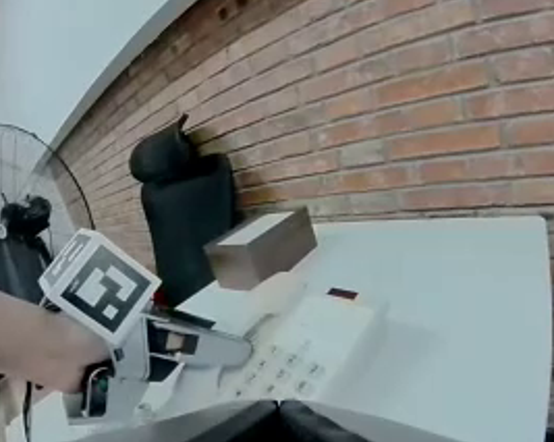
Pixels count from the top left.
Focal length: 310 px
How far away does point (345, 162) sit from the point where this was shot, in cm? 76 cm
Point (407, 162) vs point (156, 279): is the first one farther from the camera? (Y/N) Y
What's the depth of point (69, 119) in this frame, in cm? 142 cm
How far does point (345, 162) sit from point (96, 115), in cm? 136 cm
